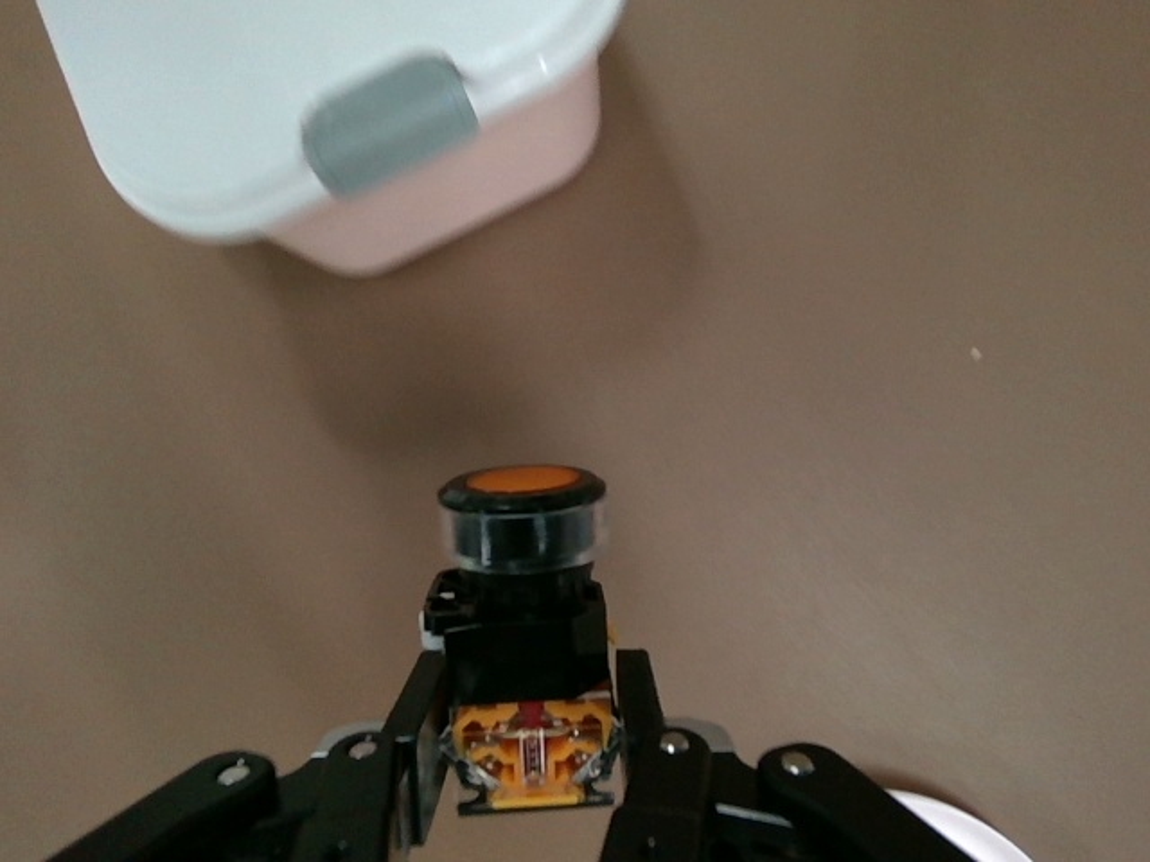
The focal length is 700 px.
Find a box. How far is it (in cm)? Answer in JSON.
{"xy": [270, 108], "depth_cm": 27.5}
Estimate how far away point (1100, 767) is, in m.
0.348
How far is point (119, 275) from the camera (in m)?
0.450
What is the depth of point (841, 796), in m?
0.100
